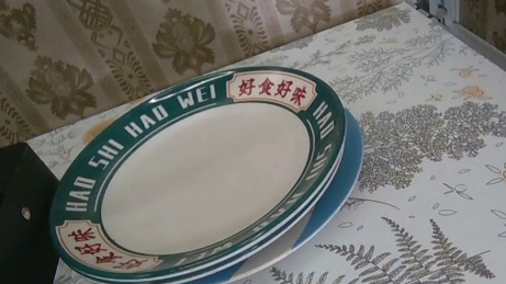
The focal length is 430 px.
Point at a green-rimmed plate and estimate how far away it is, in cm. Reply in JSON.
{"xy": [194, 175], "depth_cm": 29.6}
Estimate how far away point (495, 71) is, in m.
0.333
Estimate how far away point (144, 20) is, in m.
0.439
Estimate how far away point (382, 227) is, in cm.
25.2
